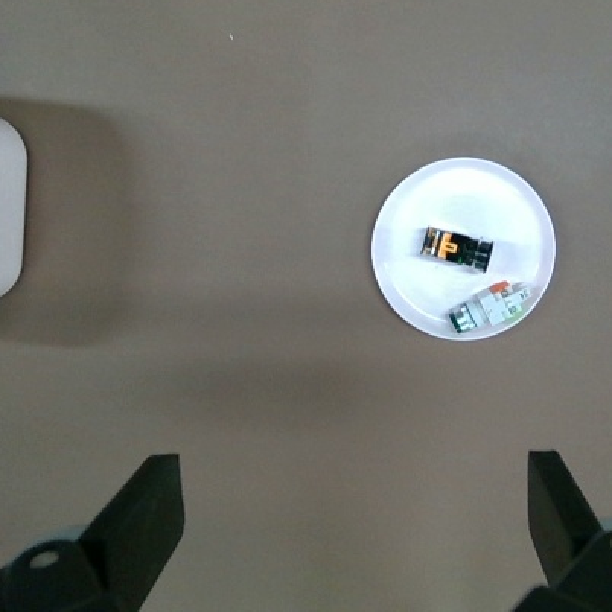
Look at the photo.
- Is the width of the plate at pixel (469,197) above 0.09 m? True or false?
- true
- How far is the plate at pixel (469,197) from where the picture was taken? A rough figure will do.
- The plate at pixel (469,197) sits about 60 cm away.
